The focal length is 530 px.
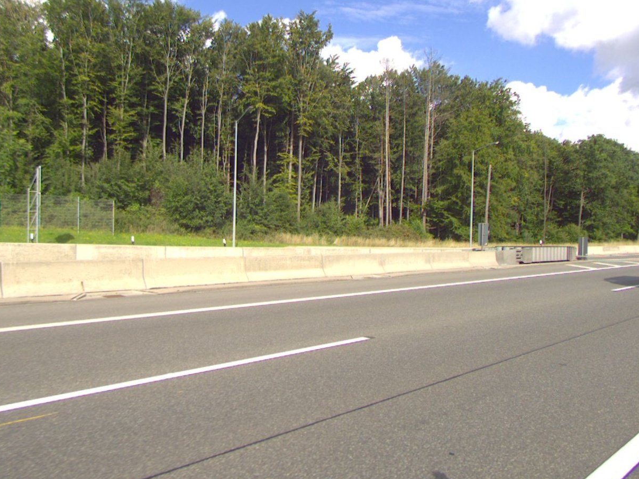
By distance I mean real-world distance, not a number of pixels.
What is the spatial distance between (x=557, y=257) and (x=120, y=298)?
28.5 meters

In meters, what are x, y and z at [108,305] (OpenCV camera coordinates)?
(-4.33, 1.31, 10.30)

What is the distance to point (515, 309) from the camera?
11.4 metres

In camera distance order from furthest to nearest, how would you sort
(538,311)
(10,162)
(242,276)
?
(10,162) → (242,276) → (538,311)

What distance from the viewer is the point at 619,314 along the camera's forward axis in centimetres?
1108

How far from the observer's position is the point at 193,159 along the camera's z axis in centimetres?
4638

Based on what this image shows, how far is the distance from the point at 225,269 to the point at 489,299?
7.13 m

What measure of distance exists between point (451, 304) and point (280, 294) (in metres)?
3.93

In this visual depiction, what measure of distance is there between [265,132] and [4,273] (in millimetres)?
64628

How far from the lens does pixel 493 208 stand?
250ft

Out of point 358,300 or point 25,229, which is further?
point 25,229

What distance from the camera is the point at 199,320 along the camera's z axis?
893 cm

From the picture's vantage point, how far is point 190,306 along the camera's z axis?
10569 mm

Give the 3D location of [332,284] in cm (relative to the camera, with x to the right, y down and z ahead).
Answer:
(37, 131, 1609)

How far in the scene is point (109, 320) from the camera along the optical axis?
28.1 ft

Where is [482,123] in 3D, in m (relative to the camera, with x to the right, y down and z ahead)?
(21.88, -15.24, 75.37)

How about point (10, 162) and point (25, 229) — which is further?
point (10, 162)

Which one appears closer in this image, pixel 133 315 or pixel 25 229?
pixel 133 315

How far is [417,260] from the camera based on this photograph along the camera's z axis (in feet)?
75.1

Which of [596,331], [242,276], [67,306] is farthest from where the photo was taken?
[242,276]

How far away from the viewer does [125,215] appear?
39.4 m

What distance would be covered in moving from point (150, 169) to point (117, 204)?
442cm

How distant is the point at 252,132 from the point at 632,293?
217 feet
